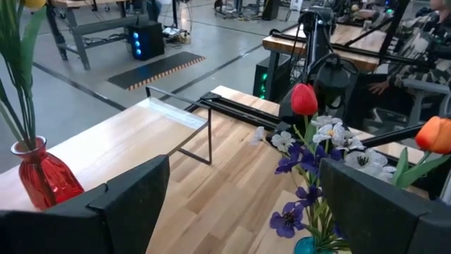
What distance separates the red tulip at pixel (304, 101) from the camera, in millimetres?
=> about 325 mm
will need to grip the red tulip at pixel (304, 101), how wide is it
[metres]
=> about 0.035 m
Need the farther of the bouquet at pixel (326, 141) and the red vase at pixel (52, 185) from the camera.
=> the red vase
